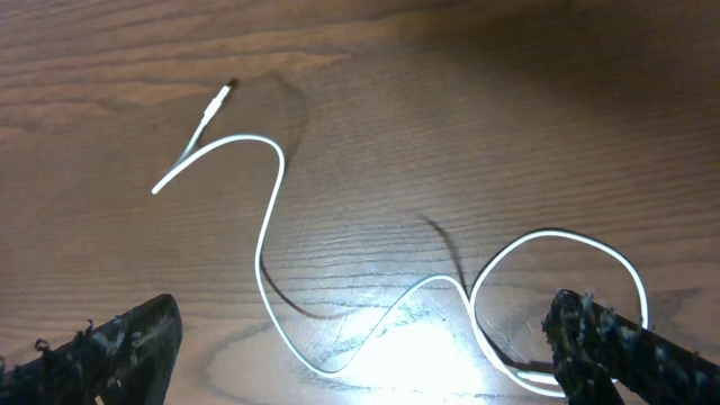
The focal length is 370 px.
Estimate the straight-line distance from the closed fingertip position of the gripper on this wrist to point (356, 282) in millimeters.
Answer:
169

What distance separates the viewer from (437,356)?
0.838ft

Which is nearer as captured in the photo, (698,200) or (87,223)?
(698,200)

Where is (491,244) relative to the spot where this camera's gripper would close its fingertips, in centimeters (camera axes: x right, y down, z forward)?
(8.9, -0.6, 14.6)

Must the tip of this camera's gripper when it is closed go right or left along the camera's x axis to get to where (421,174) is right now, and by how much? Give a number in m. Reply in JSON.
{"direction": "right", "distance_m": 0.044}

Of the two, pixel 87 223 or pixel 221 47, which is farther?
pixel 87 223

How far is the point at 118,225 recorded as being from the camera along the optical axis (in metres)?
0.298

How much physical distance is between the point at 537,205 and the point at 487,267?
5.1cm

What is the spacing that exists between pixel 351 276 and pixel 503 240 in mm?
106

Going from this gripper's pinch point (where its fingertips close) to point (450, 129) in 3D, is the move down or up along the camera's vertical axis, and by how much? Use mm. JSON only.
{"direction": "up", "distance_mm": 81}

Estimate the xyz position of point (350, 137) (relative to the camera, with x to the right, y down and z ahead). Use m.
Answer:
(-0.004, -0.044, 0.253)

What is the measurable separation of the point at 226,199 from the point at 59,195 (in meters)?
0.158

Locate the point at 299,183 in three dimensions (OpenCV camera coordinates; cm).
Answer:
(-4.1, -1.2, 26.4)

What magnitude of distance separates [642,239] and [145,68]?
14.41 inches

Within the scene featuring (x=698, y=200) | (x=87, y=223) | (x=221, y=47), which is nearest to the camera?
(x=698, y=200)

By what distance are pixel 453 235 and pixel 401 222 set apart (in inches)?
1.43

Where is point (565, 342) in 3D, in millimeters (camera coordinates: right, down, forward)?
(50, 34, 87)

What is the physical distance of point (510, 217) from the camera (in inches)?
9.33

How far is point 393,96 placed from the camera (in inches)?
9.63

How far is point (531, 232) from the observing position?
9.25 inches

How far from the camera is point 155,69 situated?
0.278m

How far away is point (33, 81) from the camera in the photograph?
30.1 centimetres

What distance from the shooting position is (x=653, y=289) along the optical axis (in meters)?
0.224

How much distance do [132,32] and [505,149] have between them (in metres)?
0.289

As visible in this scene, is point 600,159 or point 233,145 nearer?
point 600,159

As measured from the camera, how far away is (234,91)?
267 mm

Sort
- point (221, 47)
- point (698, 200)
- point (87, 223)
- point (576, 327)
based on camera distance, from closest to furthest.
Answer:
point (576, 327)
point (698, 200)
point (221, 47)
point (87, 223)
